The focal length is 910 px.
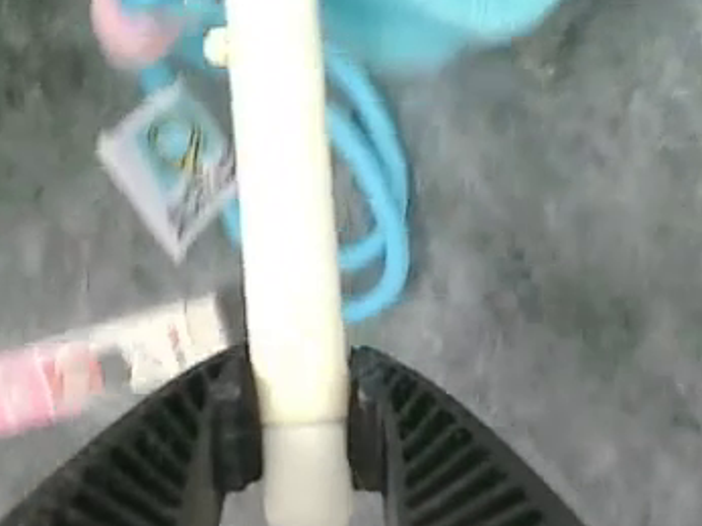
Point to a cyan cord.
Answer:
(378, 212)

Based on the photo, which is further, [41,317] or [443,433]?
[41,317]

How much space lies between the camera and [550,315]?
22.7cm

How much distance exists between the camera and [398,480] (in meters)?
0.107

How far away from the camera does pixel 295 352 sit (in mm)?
128

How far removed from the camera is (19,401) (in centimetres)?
20.5

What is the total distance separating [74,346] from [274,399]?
0.091 metres

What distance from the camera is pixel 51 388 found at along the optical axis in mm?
205

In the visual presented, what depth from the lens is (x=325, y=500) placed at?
131mm

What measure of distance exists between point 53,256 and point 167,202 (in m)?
0.029

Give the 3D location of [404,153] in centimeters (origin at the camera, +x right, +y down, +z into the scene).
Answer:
(1.3, -2.6, 21.8)

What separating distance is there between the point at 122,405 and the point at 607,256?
0.406 feet

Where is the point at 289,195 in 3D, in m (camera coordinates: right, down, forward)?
(-0.009, -0.009, 0.127)

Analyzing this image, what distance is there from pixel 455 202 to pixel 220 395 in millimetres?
116

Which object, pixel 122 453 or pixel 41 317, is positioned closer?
pixel 122 453

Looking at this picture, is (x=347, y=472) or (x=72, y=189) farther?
(x=72, y=189)

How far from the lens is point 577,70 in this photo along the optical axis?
8.58 inches

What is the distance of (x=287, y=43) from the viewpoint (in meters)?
0.127

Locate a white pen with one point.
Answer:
(274, 128)
